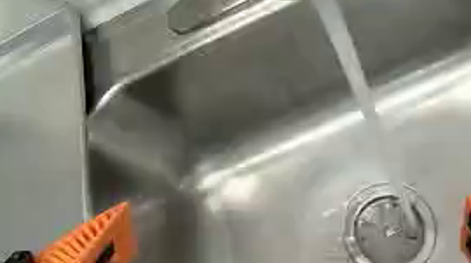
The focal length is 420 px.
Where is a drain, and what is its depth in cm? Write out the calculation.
Location: (384, 249)
Edge pixels: (344, 231), (435, 231)
Span in the image = 435 − 344 = 91 px
True span ≈ 10.9 cm
Depth = focal length × true span / span in the image = 420 × 10.9 / 91 = 50.3 cm
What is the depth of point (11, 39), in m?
0.515
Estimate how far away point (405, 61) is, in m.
0.539
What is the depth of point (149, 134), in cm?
50.5
